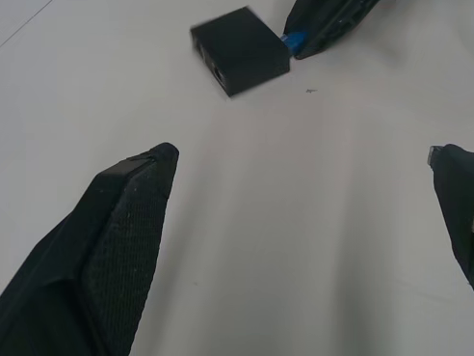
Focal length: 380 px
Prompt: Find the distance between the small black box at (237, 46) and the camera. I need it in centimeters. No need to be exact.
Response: 23 cm.

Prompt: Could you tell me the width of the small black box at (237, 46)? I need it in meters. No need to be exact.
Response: 0.05 m.

